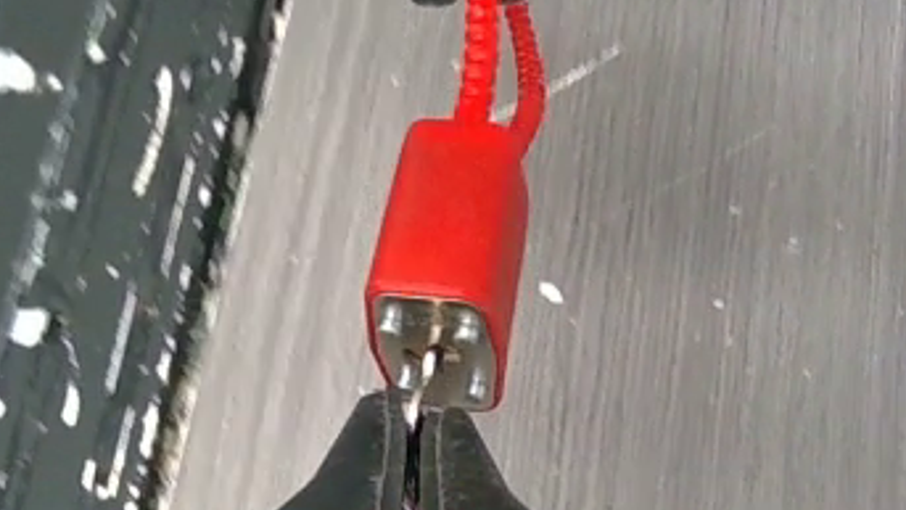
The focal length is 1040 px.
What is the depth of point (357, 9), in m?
0.391
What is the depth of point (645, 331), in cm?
35.2
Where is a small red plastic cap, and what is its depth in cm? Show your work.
Position in the image: (453, 236)
Edge pixels: (377, 252), (518, 273)
Span in the image = sqrt((518 - 377)^2 + (273 - 252)^2) = 143 px
Physical span ≈ 2.0 cm
Depth = focal length * physical span / span in the image = 1040 * 2.0 / 143 = 14.5 cm
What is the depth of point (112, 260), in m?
0.371
